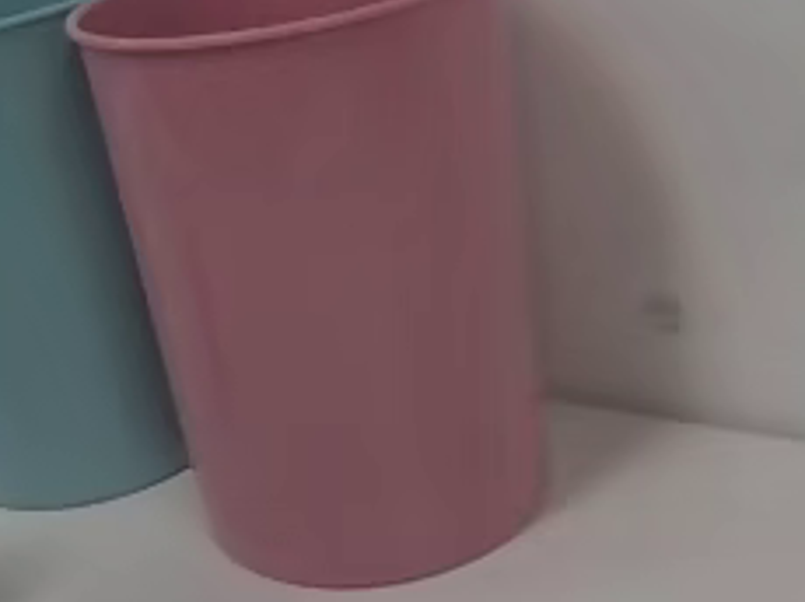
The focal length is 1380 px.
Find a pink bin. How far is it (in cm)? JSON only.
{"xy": [323, 215], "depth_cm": 46.8}
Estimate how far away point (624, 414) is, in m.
0.62
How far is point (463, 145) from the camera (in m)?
0.48
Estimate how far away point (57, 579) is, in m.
0.58
